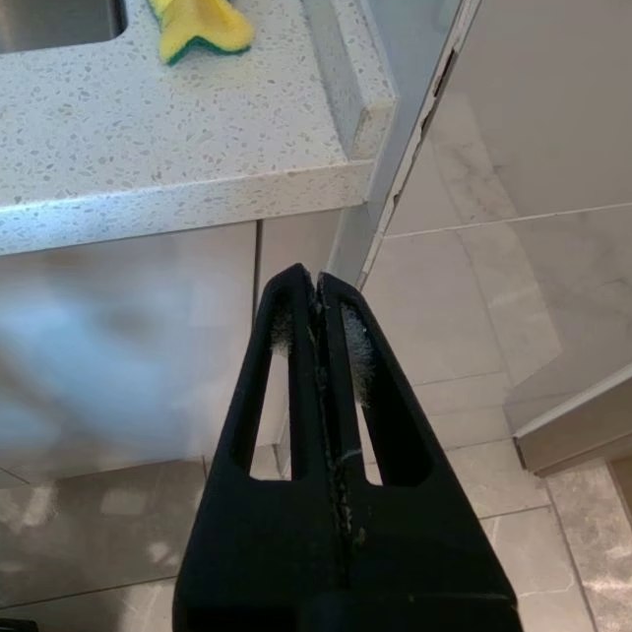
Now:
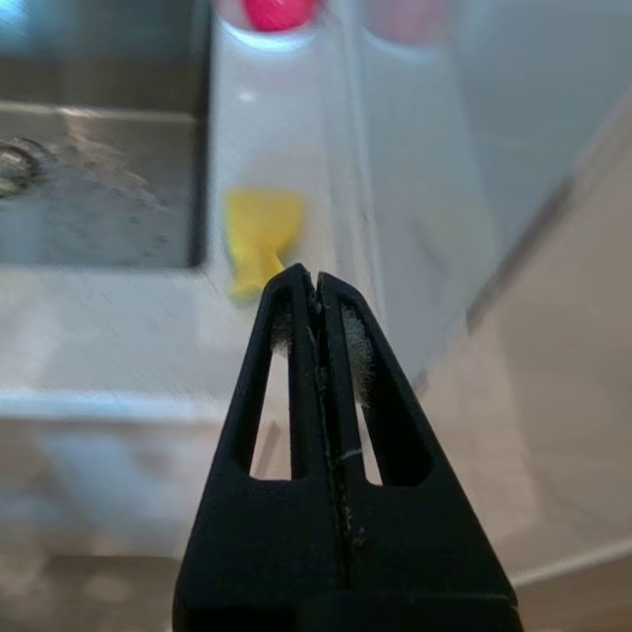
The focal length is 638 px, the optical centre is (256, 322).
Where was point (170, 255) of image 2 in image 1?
hidden
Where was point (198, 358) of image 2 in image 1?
[131, 140]
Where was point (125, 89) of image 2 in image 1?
out of view
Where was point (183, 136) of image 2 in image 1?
out of view
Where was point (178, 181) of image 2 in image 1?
[94, 0]
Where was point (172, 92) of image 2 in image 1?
out of view
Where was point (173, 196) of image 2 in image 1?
[92, 18]
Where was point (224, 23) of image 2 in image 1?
out of view
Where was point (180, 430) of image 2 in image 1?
[128, 245]
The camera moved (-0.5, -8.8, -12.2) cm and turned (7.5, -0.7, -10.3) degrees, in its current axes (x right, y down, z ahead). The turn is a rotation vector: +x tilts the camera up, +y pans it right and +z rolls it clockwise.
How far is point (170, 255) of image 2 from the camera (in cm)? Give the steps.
Same point in image 1: hidden, so can't triangulate
Depth ≈ 75.6 cm
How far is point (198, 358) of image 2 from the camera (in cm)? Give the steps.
Same point in image 1: (131, 140)
Lens distortion: small
With the camera's turn undone = (131, 140) rotated by (-7.5, 0.7, 10.3) degrees = (169, 210)
Disparity in y = 210 − 358 = -148 px
Pixels from centre = 210 − 322 = -112 px
Depth = (focal length × move down − pixels from centre × move ahead) ÷ disparity = (638 × (-8.8) − (-112) × (-12.2)) ÷ (-148) = (-5614.4 − 1366.4) ÷ (-148) = -6980.8 ÷ (-148) = 47.2 cm
